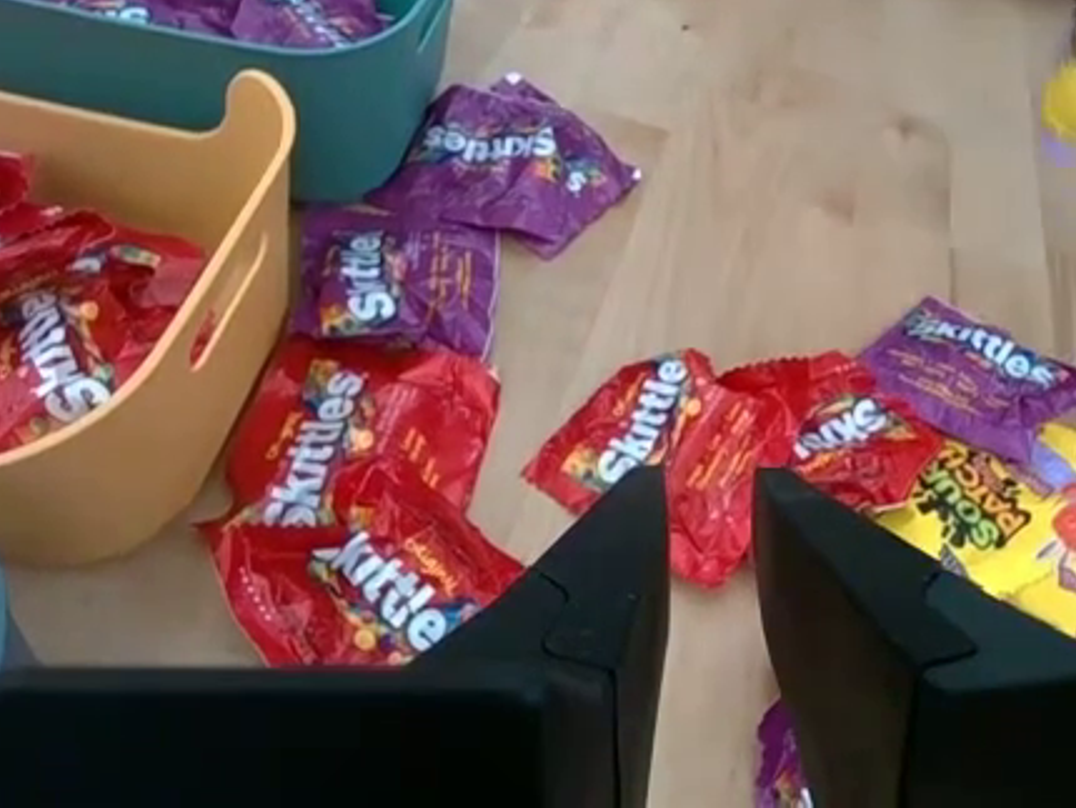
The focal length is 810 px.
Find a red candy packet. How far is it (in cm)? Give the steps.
Location: (354, 594)
Edges: (237, 612), (488, 544)
Apparent size = √((488 - 237)² + (612 - 544)²) = 260 px
Physical size ≈ 6.7 cm
Distance = focal length × physical size / apparent size = 810 × 6.7 / 260 = 20.9 cm
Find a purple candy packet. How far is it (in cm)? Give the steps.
Location: (987, 391)
Edges: (883, 336), (1051, 419)
Apparent size = √((1051 - 883)² + (419 - 336)²) = 187 px
Physical size ≈ 6.8 cm
Distance = focal length × physical size / apparent size = 810 × 6.8 / 187 = 29.5 cm
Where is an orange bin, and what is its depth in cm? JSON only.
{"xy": [71, 496], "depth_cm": 17.9}
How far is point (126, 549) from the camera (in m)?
0.22
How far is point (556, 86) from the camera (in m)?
0.39
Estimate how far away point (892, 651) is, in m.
0.06
